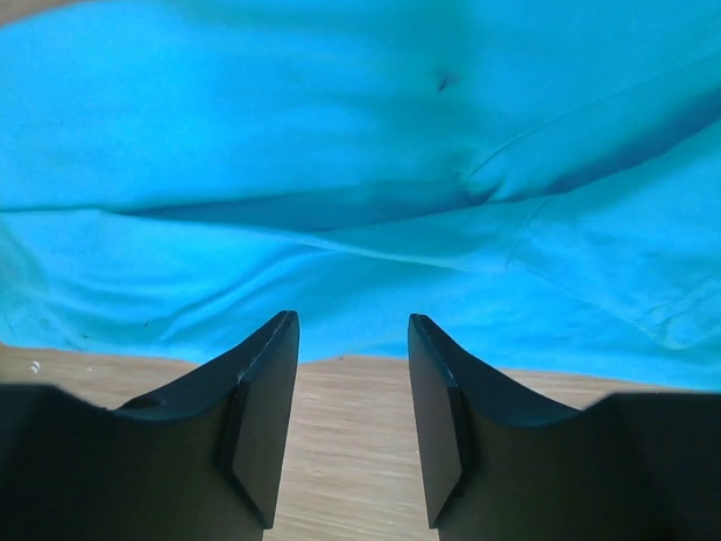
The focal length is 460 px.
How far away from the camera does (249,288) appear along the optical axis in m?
0.260

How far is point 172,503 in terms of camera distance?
0.185 ft

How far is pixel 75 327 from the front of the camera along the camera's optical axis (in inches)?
13.04

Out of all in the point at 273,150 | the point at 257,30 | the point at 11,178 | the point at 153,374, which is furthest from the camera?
the point at 153,374

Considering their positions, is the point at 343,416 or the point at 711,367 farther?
the point at 343,416

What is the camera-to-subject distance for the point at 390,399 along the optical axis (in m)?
0.272

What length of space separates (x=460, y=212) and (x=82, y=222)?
23.1 centimetres

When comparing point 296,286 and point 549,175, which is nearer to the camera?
point 549,175

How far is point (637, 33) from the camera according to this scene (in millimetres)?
154

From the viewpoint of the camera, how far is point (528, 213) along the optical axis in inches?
7.27

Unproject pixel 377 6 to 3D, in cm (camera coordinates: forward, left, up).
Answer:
(17.6, -0.7, 10.3)

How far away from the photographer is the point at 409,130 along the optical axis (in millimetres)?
193

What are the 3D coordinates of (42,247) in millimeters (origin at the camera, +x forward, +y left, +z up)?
(304, 215, 15)

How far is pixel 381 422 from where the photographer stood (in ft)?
0.930

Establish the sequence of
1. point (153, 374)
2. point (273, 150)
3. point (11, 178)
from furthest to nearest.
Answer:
point (153, 374), point (11, 178), point (273, 150)

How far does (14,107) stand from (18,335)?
192 millimetres

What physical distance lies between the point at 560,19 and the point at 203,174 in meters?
0.176

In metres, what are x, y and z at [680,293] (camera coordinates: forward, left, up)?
(0.178, -0.126, -0.009)

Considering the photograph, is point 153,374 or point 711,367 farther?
point 153,374

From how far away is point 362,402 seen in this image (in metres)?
0.281

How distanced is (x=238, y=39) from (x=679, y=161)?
0.184m

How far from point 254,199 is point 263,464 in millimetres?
164

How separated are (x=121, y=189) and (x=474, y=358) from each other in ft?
0.772
